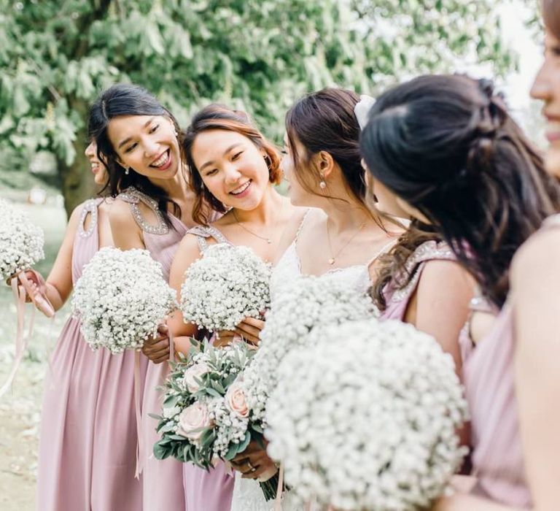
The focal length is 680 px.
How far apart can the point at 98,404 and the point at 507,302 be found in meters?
2.98

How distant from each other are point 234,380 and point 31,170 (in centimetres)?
1342

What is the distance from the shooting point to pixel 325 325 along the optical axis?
77.3 inches

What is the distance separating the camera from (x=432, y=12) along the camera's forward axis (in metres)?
8.26

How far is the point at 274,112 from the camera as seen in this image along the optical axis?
7855mm

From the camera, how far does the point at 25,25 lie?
745 centimetres

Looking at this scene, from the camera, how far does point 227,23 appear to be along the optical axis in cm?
757

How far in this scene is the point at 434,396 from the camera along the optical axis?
1.47m

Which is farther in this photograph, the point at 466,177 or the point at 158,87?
the point at 158,87

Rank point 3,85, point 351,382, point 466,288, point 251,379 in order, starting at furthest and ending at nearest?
point 3,85 → point 251,379 → point 466,288 → point 351,382

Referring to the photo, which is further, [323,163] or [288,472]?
[323,163]

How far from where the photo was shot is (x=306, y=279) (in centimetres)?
222

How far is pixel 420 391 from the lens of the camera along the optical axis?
1.47 m

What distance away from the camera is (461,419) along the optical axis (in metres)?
1.50

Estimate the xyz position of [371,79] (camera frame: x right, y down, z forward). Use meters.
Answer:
(1.12, -2.15, 8.28)

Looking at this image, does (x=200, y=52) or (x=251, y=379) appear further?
(x=200, y=52)

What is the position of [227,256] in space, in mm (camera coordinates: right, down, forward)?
(-241, 5, 3090)

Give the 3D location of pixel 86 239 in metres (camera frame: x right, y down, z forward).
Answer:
(-1.13, -0.10, 3.97)

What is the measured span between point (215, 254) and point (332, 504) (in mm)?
1827

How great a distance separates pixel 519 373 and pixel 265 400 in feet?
3.98

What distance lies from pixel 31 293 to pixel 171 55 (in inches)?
151

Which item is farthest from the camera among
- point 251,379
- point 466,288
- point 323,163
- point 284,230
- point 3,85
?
point 3,85

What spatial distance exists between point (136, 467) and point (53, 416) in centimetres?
67
